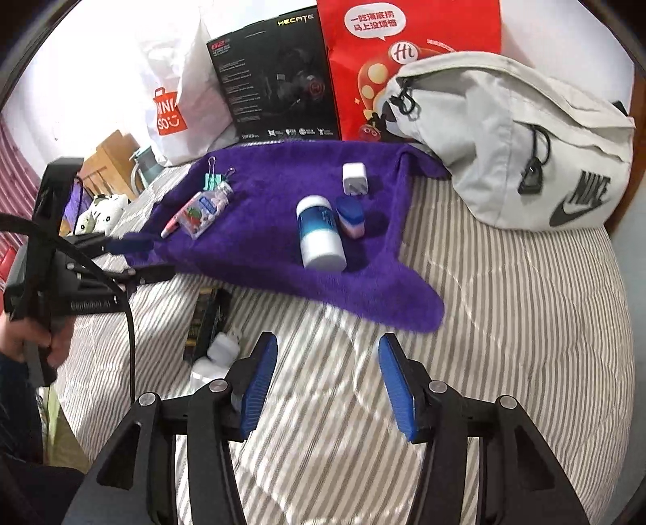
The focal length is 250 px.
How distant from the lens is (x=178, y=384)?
0.611 feet

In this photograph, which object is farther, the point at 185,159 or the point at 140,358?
the point at 185,159

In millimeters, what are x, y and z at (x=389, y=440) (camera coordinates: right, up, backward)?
(43, -116, -143)

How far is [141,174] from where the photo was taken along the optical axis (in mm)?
483

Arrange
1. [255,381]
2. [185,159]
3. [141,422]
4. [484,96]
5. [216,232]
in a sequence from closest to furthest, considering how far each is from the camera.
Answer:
1. [141,422]
2. [255,381]
3. [484,96]
4. [216,232]
5. [185,159]

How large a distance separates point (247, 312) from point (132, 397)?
0.537 feet

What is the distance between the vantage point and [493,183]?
7.12 inches

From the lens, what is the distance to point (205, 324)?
203 mm

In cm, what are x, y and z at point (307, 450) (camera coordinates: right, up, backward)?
(-1.5, -12.6, -14.7)

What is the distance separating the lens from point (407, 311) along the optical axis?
0.585 feet

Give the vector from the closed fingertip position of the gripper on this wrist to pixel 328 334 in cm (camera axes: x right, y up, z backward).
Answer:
(-0.1, -1.1, -6.7)

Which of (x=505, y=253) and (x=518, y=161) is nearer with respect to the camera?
(x=518, y=161)

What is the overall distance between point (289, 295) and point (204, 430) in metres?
0.171

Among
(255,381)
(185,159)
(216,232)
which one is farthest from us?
(185,159)

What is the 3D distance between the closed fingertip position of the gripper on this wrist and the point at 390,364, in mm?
40

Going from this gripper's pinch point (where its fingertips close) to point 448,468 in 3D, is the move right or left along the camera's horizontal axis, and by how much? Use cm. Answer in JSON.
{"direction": "right", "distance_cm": 2.8}

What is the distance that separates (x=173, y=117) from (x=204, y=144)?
9.2 cm

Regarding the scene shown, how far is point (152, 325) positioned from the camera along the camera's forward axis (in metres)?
0.228

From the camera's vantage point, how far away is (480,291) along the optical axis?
0.630 ft

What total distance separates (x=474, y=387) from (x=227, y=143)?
543 mm

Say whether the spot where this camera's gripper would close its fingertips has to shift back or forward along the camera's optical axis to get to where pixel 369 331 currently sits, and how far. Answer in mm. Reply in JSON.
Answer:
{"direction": "forward", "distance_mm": 62}

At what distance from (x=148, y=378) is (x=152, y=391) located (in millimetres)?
15

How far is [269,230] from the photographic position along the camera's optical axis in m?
0.266

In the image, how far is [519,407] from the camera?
0.056 metres

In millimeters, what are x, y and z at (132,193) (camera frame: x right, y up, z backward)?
(-783, 324, -724)

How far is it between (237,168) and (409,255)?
299mm

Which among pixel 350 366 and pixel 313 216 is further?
pixel 313 216
